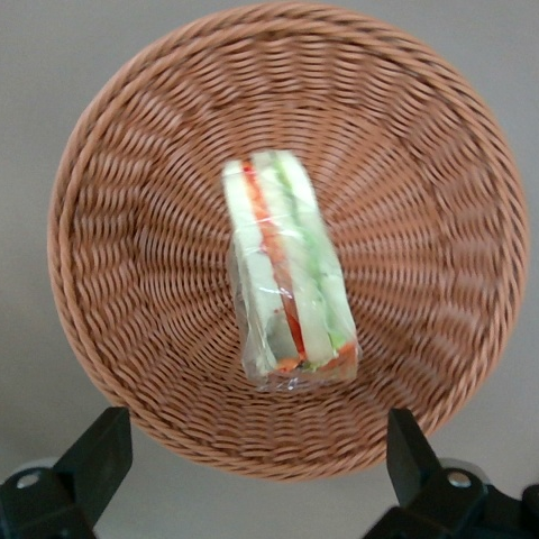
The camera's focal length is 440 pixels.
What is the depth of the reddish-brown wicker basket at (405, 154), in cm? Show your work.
Actual size ≈ 29.0 cm
Opposite edges: (48, 241), (527, 241)
Size in the image = 527 − 48 = 479 px
Depth = focal length × actual size / size in the image = 440 × 29.0 / 479 = 26.6 cm
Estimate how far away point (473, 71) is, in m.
0.289
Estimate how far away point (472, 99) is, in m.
0.243
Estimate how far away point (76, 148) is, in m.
0.257
